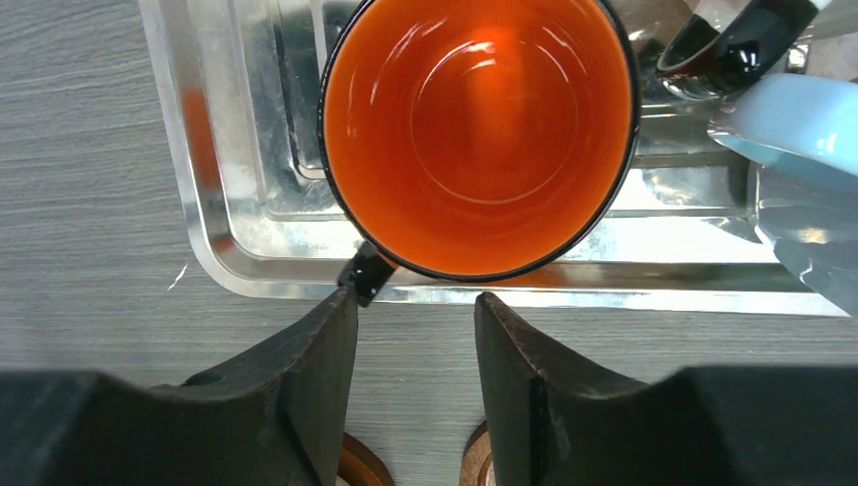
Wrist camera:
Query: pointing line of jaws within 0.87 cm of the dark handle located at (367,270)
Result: No.
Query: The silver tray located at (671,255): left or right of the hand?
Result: Right.
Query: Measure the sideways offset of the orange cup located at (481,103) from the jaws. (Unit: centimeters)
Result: Right: 2.1 cm.
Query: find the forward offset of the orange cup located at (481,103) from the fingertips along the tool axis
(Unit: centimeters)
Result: 4.3 cm.
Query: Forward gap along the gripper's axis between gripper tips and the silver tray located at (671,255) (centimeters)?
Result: 4.2 cm.
